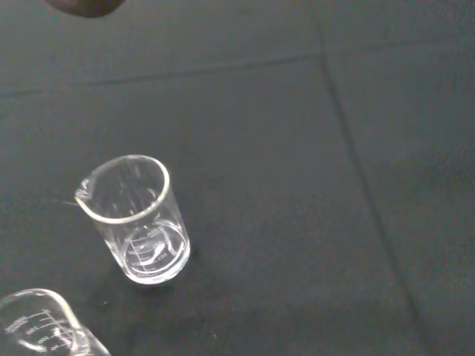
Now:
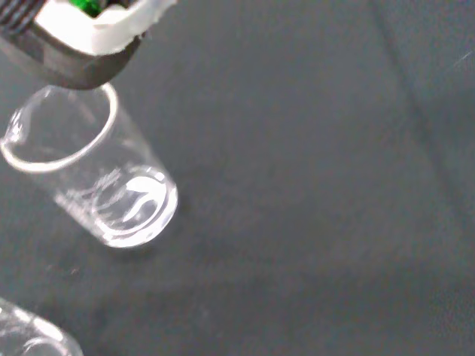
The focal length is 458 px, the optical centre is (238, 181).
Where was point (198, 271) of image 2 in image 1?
[208, 304]
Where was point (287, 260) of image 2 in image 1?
[277, 297]
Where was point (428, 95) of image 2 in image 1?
[378, 180]
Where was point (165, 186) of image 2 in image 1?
[183, 238]
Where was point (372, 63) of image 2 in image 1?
[337, 153]
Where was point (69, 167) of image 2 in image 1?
[130, 220]
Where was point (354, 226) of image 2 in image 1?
[326, 273]
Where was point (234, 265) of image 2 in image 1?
[237, 300]
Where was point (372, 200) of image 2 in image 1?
[339, 255]
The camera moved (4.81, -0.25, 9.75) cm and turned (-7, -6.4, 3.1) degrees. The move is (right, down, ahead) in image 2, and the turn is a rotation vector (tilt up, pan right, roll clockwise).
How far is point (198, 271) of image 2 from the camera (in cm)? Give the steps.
In image 1: (208, 304)
Lens distortion: small
Without the rotation = (208, 304) rotated by (7, 6.4, -3.1) degrees = (264, 246)
Parallax in x = 264 - 198 = 66 px
Pixels from centre = 264 - 238 = 26 px
Depth = (focal length * move right - pixels from centre * move ahead) / parallax = (458 * 4.81 - 26 * 9.75) / 66 = (2202.98 - 253.5) / 66 = 1949.48 / 66 = 29.5 cm
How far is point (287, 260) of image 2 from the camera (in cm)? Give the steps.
In image 1: (277, 297)
Lens distortion: small
Without the rotation = (277, 297) rotated by (7, 6.4, -3.1) degrees = (333, 237)
Parallax in x = 333 - 287 = 46 px
Pixels from centre = 333 - 238 = 95 px
Depth = (focal length * move right - pixels from centre * move ahead) / parallax = (458 * 4.81 - 95 * 9.75) / 46 = (2202.98 - 926.25) / 46 = 1276.73 / 46 = 27.8 cm
